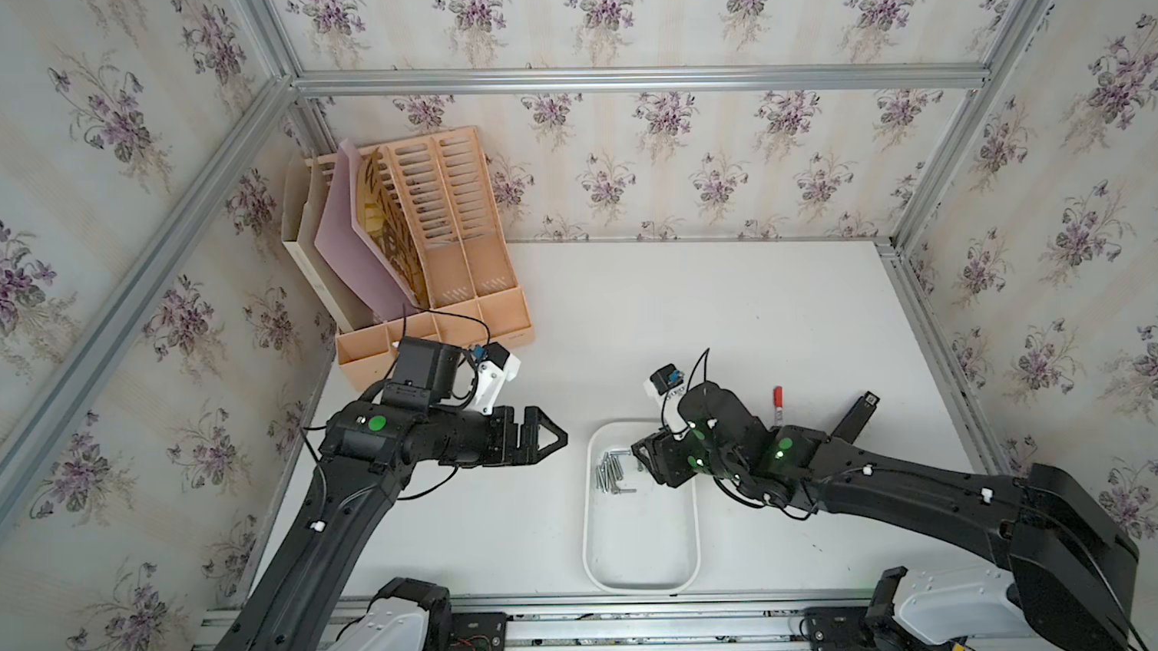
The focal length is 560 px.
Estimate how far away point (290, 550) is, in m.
0.438
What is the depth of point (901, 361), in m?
1.043
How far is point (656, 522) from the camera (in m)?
0.848
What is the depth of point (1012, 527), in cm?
43.9
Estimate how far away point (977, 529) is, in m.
0.455
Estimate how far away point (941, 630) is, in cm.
62.0
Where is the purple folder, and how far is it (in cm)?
(354, 262), 84.9 cm
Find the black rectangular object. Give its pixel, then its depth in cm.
(857, 416), 97.5 cm
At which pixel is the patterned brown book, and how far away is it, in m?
(383, 219), 0.994 m
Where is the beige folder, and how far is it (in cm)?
(302, 213), 84.2 cm
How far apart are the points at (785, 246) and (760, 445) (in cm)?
70.6
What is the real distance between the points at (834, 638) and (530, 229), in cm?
92.0
